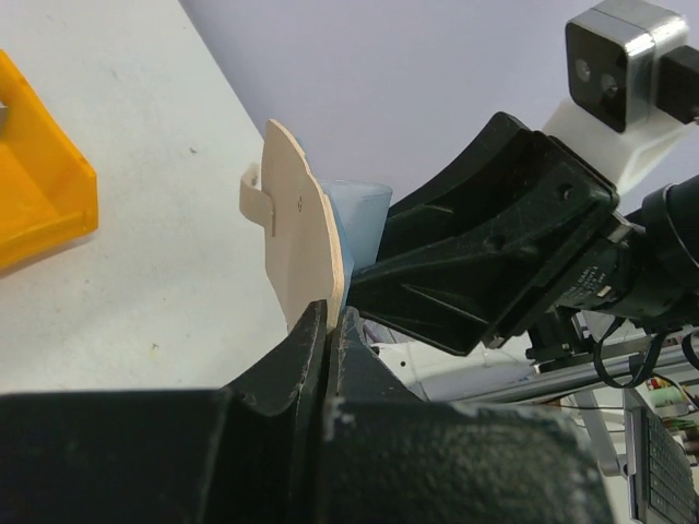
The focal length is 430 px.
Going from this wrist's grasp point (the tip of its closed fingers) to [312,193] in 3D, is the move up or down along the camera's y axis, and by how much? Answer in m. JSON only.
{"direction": "up", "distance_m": 0.045}

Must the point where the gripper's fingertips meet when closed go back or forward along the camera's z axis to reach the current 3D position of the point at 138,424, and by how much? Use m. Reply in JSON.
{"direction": "back", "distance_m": 0.117}

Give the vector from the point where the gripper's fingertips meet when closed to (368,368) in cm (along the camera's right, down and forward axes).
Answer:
(0.9, 0.4, -5.9)

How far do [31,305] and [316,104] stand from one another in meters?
0.56

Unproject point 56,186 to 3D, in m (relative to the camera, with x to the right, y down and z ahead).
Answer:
(-0.303, -0.084, 0.443)

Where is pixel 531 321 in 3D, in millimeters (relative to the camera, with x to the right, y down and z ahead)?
(90, 27, 208)

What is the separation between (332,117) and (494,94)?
28.1 cm

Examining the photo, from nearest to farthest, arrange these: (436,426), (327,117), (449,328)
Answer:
1. (436,426)
2. (449,328)
3. (327,117)

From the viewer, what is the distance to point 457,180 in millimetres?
210

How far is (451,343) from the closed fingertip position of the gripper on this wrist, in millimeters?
87

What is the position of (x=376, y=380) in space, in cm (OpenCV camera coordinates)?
(0.6, 2.2, 8.3)

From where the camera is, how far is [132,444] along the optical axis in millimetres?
32

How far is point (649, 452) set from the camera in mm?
552

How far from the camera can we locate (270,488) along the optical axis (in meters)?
0.06

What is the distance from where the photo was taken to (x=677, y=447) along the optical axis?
0.68 meters

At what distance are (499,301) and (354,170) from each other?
64.6cm

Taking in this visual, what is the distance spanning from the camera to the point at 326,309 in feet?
0.44

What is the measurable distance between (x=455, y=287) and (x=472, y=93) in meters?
0.59

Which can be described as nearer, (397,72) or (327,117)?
(397,72)

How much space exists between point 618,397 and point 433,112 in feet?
1.90

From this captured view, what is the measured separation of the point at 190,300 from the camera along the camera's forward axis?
1.817 feet

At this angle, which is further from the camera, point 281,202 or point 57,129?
point 57,129

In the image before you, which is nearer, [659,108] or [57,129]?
[659,108]

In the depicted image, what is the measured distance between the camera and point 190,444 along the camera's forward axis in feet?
0.10

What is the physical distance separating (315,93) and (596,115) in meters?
0.66

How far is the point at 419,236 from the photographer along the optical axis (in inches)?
8.64

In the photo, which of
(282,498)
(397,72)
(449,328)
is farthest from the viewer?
(397,72)
